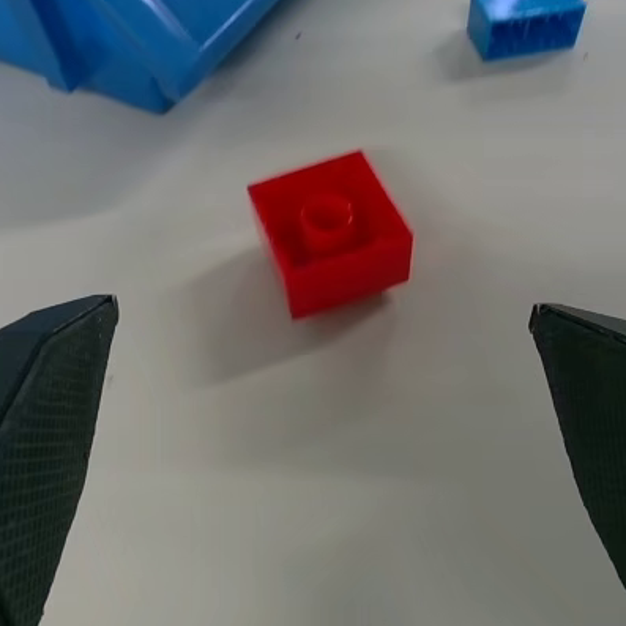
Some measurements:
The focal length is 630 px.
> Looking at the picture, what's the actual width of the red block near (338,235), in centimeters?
3.2 cm
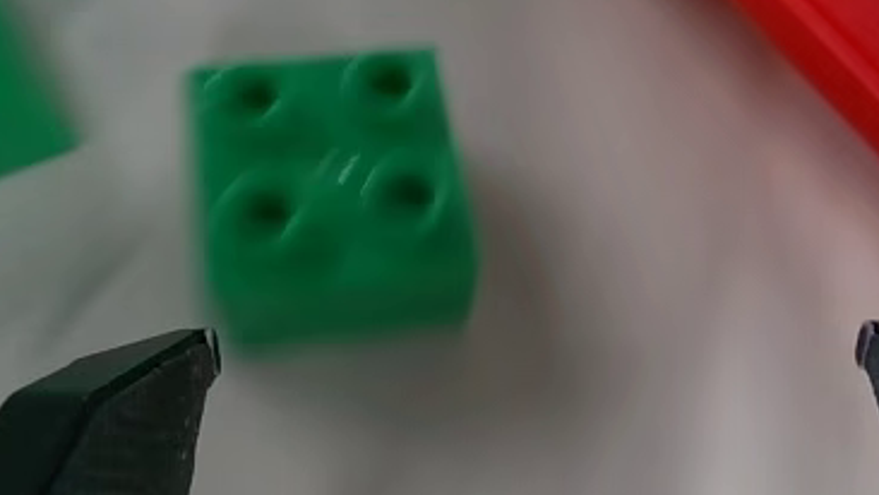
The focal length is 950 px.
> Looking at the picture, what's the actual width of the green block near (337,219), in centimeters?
3.2 cm
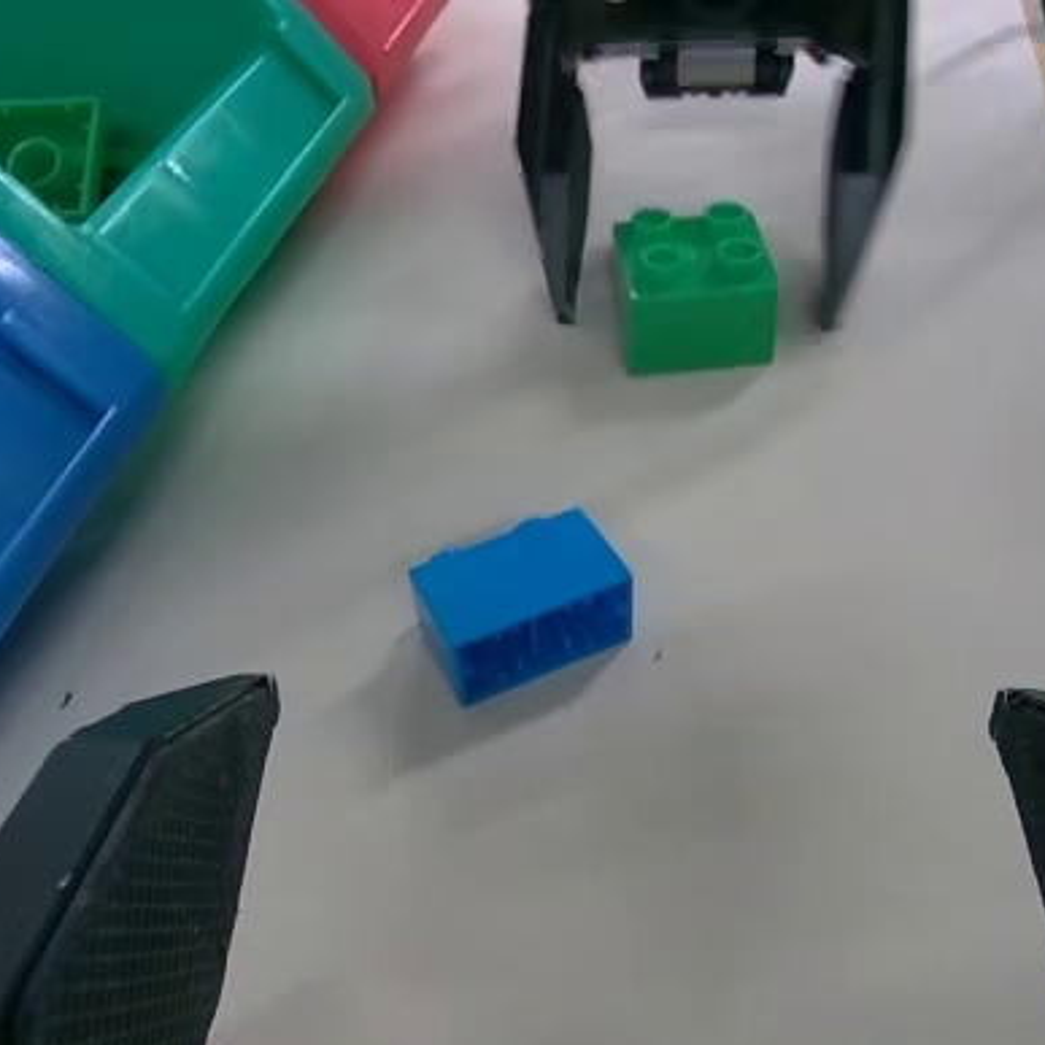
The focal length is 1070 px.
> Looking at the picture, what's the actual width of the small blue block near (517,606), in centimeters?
2.4 cm
